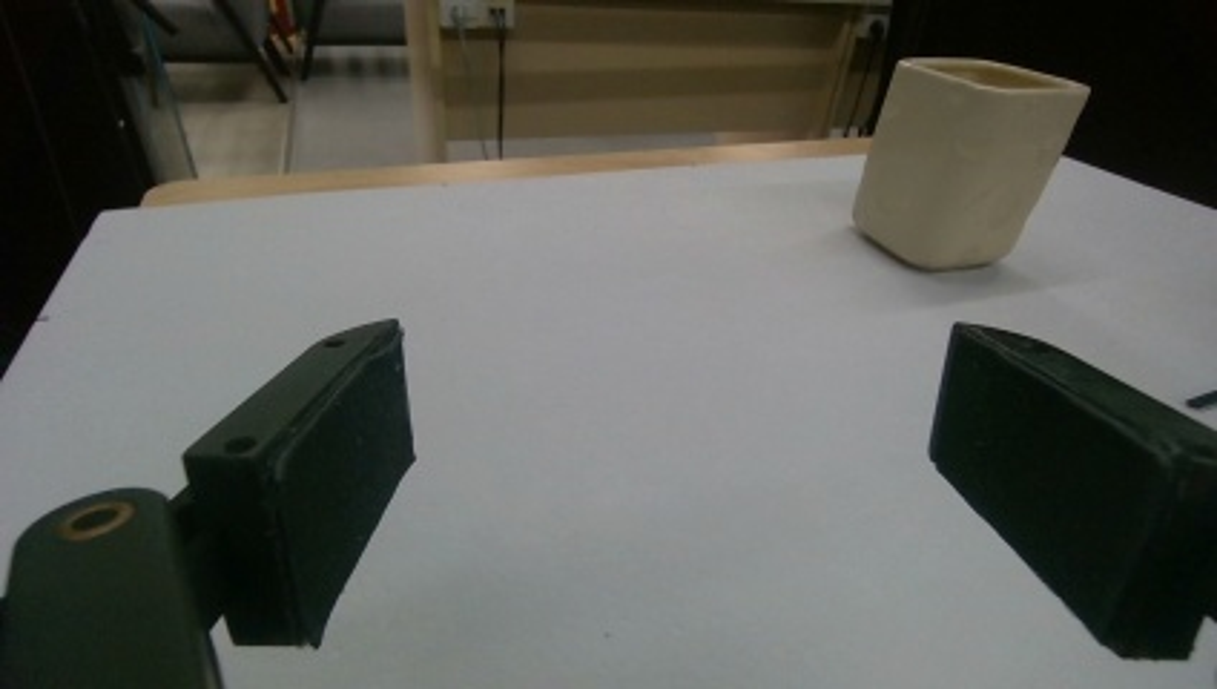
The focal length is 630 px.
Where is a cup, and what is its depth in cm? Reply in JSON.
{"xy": [965, 159], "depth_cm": 34.0}
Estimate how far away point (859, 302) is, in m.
0.348
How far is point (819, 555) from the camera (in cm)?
20.8
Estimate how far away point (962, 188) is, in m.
0.347
